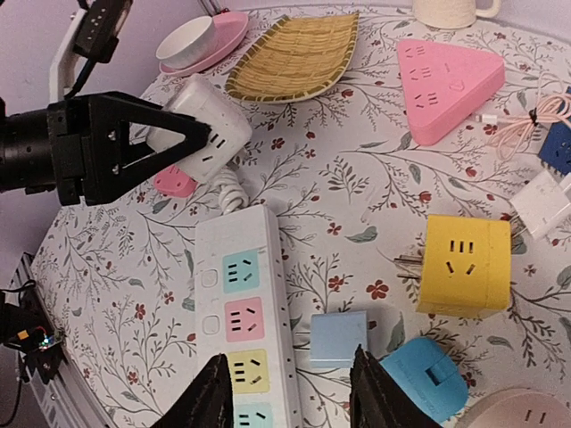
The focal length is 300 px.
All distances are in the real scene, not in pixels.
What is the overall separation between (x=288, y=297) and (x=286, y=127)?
198 mm

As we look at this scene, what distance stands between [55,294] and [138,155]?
0.354m

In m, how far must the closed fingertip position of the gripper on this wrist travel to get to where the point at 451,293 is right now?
0.117

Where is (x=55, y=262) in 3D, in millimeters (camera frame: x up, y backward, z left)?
(-87, -413, 397)

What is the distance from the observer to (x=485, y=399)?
0.529 ft

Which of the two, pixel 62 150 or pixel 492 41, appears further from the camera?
pixel 492 41

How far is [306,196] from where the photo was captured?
298 mm

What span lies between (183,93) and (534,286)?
30.0 cm

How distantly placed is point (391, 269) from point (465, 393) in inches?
4.57

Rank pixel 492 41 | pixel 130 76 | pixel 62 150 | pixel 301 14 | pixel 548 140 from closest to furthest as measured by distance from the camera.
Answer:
pixel 62 150 < pixel 548 140 < pixel 492 41 < pixel 301 14 < pixel 130 76

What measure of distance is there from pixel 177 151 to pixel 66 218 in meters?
0.434

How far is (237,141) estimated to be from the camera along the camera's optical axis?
209 mm

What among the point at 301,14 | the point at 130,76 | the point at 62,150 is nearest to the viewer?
the point at 62,150

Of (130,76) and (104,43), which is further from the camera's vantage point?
(130,76)

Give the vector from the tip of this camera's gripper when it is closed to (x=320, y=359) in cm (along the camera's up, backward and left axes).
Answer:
(-5.2, -10.4, -2.2)

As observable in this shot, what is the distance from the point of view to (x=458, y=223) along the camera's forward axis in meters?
0.176

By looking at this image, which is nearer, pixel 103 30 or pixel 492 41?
pixel 103 30

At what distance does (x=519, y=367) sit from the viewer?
161mm

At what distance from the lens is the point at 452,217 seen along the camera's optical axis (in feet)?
0.586

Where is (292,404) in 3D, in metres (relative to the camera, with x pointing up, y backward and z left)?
(-0.141, -0.193, -0.004)

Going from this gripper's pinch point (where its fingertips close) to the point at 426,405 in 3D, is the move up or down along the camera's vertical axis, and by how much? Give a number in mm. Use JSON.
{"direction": "down", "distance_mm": 78}

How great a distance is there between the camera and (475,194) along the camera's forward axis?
235 millimetres

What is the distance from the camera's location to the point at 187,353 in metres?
0.263

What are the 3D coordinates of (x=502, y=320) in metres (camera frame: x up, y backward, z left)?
(-0.084, -0.184, -0.166)

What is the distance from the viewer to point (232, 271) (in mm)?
253

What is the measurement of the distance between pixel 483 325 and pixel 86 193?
292mm

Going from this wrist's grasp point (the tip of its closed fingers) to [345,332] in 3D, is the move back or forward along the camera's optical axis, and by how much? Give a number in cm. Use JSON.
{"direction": "forward", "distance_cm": 10.9}
